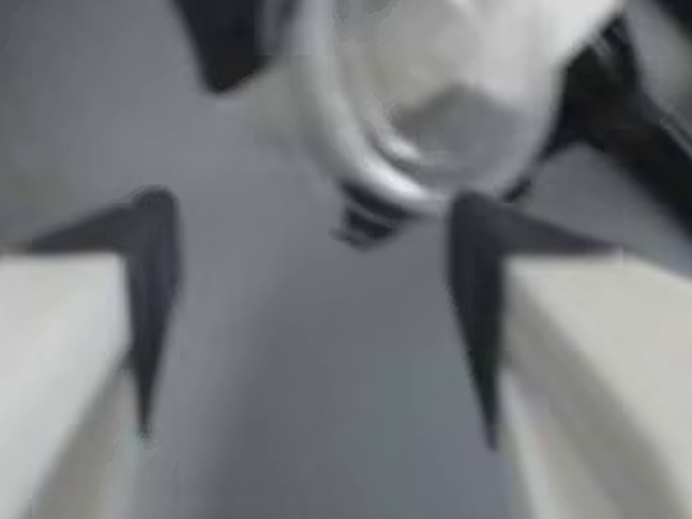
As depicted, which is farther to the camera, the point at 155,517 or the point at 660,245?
the point at 660,245

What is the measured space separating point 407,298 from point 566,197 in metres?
0.09

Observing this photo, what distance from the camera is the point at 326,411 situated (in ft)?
1.41

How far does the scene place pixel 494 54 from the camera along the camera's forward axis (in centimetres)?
16.8

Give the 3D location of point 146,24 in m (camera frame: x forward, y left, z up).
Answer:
(0.447, 0.061, 0.072)

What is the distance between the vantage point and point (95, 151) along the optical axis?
0.41 meters

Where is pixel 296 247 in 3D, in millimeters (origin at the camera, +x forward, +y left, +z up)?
(454, 15, 4)

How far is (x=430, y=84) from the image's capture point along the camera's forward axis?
0.16m

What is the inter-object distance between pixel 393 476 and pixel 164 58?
14.4cm

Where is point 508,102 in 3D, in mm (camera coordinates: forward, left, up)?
(168, -19, 18)

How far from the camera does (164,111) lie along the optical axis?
436 mm

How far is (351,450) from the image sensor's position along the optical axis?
432mm

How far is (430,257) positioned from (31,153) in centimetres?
16.3

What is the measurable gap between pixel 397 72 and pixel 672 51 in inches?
20.84

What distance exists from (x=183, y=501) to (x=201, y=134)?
12.0cm

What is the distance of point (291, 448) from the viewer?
0.41 metres

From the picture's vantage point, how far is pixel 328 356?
442 mm

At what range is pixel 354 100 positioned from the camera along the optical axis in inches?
6.25

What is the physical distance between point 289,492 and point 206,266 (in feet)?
0.22
